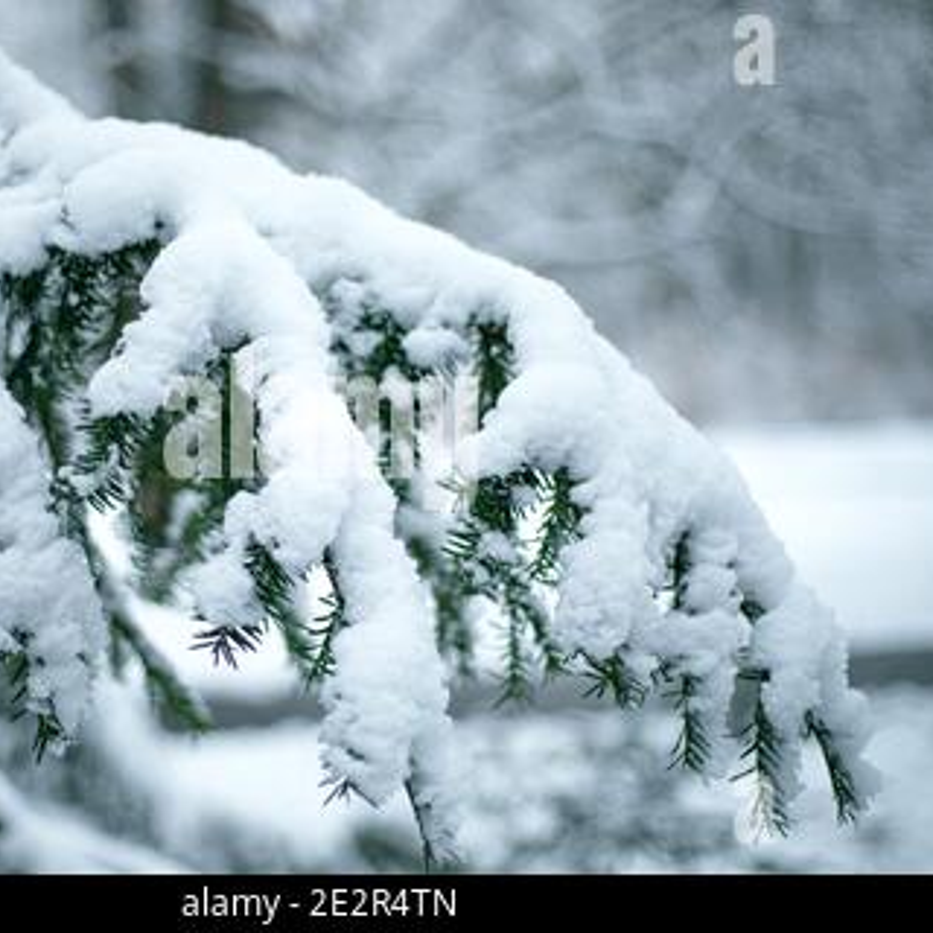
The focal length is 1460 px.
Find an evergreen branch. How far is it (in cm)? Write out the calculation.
Position in the image: (835, 771)
Opposite edges: (812, 712), (855, 820)
Apparent size = sqrt((855 - 812)**2 + (820 - 712)**2) = 116 px
True size ~ 6.5 cm
Distance = focal length * true size / apparent size = 1460 * 6.5 / 116 = 81.8 cm
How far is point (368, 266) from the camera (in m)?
0.869
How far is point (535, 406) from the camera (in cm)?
77.9
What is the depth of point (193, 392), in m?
0.818
